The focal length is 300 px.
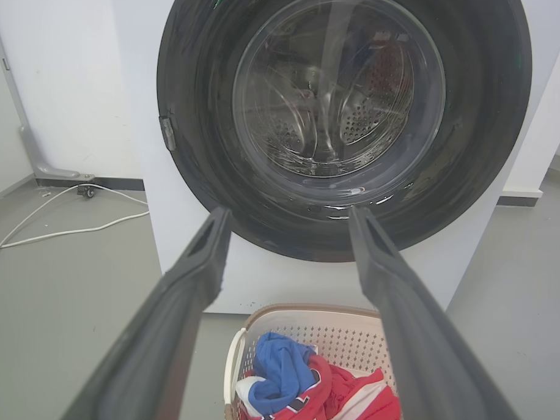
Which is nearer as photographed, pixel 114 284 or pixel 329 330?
pixel 329 330

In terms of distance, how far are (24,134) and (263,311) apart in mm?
1126

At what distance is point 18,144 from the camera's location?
1.060 m

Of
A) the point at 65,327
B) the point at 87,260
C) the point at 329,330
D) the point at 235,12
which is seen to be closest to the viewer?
the point at 235,12

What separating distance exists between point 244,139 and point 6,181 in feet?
3.424

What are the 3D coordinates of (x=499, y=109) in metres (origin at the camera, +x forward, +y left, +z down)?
(0.373, -0.291, -0.133)

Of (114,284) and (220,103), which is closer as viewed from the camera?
(220,103)

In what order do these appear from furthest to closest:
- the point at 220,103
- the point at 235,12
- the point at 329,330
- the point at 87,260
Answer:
the point at 87,260 > the point at 329,330 > the point at 220,103 > the point at 235,12

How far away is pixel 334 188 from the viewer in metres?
0.527

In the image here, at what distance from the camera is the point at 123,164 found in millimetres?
1146

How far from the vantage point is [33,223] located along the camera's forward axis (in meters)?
1.008

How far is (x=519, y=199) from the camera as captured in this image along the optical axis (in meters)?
1.151

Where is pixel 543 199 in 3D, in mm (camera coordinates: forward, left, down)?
(1209, -1137, -43)

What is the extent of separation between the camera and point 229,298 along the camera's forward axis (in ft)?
2.127

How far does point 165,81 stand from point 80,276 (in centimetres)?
67.1

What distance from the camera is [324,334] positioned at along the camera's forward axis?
22.46 inches

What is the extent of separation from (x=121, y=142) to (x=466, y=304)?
3.978ft

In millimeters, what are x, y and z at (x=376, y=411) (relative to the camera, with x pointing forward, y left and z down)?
(489, -157, 331)

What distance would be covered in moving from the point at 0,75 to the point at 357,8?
3.861ft

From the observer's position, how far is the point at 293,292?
2.069 ft

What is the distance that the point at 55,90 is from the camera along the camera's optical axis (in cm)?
100.5

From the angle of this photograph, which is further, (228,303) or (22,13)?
(22,13)

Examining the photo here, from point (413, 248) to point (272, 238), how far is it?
10.67 inches
